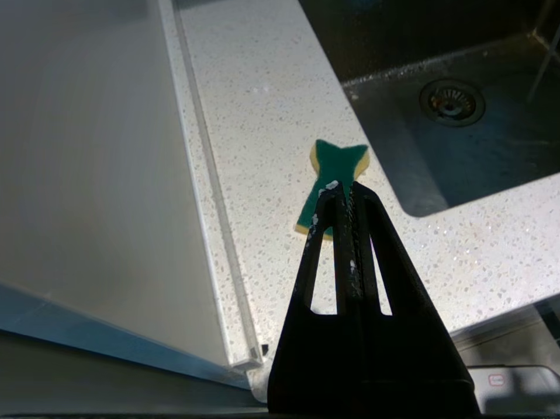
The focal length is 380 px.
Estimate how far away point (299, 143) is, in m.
0.39
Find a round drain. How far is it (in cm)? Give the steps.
Location: (452, 102)
Edge pixels: (420, 92), (483, 113)
Size in the image = √((483 - 420)² + (113 - 92)²) = 66 px
Real size ≈ 11.8 cm
Distance = focal length · real size / size in the image = 380 · 11.8 / 66 = 67.9 cm
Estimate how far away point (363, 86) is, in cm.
73.3
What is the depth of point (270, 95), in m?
0.42
